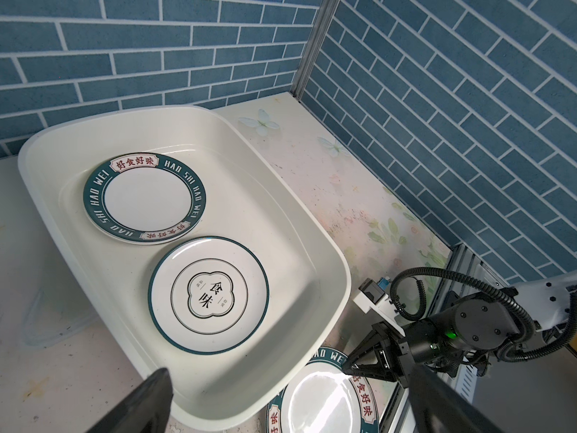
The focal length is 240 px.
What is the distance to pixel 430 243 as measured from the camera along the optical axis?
2.276ft

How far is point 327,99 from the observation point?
86.6 centimetres

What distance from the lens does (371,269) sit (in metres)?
0.555

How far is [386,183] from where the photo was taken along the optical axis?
839mm

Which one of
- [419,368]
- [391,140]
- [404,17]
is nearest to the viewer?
[419,368]

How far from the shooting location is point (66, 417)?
0.852ft

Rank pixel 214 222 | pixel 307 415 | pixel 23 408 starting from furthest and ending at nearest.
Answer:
pixel 214 222
pixel 307 415
pixel 23 408

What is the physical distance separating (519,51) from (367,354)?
65.9cm

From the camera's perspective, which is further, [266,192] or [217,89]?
[217,89]

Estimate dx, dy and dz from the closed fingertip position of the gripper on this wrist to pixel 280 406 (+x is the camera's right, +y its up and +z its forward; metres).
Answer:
(-0.012, -0.202, 0.248)

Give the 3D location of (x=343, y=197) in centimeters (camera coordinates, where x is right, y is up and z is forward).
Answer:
(14.8, 4.3, 66.0)

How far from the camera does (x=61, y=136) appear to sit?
14.30 inches

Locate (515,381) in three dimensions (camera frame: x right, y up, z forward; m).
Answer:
(0.519, -0.351, 0.523)

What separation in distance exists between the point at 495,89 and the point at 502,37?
0.298ft

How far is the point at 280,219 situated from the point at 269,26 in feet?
1.577

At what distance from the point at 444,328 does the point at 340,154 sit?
548 mm

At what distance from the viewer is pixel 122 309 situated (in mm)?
325

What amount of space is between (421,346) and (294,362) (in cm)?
19.2

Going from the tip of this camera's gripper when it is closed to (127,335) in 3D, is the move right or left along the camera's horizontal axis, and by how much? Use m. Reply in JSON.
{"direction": "left", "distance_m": 0.174}

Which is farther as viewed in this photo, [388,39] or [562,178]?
[388,39]

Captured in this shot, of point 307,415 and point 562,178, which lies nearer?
point 307,415

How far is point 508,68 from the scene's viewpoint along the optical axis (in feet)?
1.826

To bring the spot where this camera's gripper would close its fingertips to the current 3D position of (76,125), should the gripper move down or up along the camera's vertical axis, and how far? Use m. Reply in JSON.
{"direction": "up", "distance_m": 0.184}

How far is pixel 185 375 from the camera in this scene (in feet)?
1.031

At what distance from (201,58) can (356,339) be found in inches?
25.30

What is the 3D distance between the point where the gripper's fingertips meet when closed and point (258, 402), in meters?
0.218

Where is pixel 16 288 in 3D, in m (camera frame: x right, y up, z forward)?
(-0.356, -0.088, 0.311)
